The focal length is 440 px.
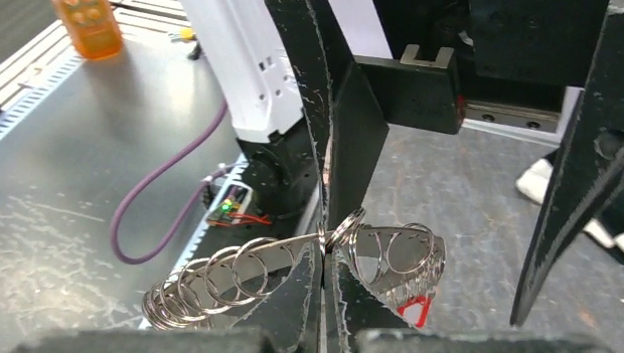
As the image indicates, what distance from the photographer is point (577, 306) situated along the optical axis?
0.47 m

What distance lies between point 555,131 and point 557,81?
0.05 metres

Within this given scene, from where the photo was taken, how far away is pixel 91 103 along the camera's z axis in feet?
2.26

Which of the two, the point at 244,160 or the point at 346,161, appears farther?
the point at 244,160

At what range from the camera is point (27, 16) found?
2283 mm

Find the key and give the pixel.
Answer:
(416, 310)

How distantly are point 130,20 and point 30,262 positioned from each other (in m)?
0.51

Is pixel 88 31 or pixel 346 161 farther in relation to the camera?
pixel 88 31

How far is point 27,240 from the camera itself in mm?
528

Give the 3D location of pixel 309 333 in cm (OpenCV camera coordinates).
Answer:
(0.0, 2.8, 7.5)

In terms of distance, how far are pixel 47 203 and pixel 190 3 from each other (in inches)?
13.96

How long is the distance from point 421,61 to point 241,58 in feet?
0.77

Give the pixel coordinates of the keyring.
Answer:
[206, 275]

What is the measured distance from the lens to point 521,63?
15.1 cm

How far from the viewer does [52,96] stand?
0.70m

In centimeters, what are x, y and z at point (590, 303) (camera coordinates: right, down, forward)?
(31.7, 14.4, 47.1)

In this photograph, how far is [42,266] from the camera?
1.660ft

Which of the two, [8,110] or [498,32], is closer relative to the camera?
[498,32]

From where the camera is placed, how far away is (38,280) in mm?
494

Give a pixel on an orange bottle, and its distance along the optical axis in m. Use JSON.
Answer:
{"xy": [81, 6], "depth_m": 0.677}
